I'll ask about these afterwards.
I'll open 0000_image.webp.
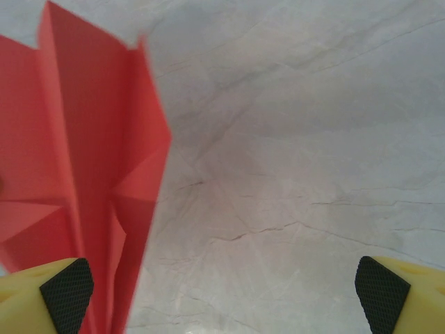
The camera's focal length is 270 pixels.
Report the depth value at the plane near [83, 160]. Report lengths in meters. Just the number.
0.153
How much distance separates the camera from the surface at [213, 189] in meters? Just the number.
0.223
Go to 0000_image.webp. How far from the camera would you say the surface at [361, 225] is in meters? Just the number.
0.174
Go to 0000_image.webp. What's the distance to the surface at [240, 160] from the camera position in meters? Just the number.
0.216
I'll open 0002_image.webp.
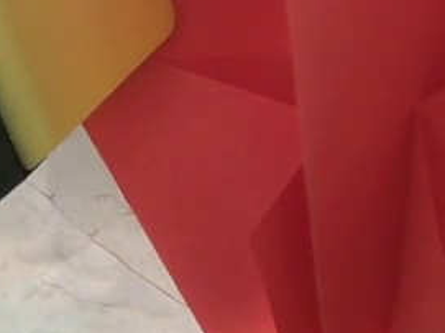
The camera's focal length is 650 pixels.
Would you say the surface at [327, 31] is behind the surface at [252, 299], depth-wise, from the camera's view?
nope
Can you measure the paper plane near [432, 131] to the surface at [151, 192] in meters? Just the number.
0.046
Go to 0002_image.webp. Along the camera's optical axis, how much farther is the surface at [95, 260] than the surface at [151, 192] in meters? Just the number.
0.051
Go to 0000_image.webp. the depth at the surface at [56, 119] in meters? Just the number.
0.154
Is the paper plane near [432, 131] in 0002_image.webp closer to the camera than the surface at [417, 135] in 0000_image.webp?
yep
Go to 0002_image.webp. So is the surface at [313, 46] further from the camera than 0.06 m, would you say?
yep
